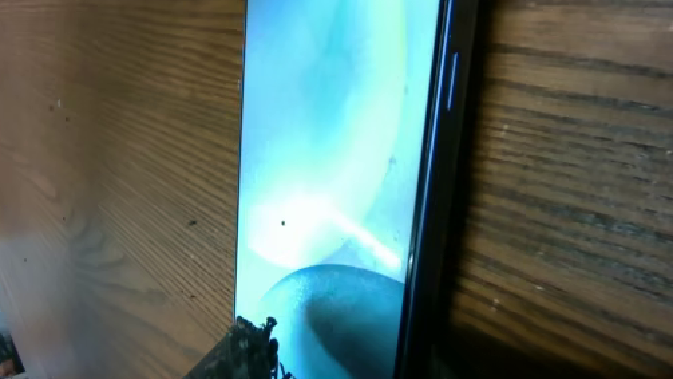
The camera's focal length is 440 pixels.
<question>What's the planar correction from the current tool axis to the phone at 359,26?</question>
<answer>Move the gripper 2mm to the right and 64mm up.</answer>
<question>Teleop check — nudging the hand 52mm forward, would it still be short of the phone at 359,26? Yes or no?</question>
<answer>no</answer>
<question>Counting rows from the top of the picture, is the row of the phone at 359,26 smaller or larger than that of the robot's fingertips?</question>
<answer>The row number is smaller for the phone at 359,26.</answer>
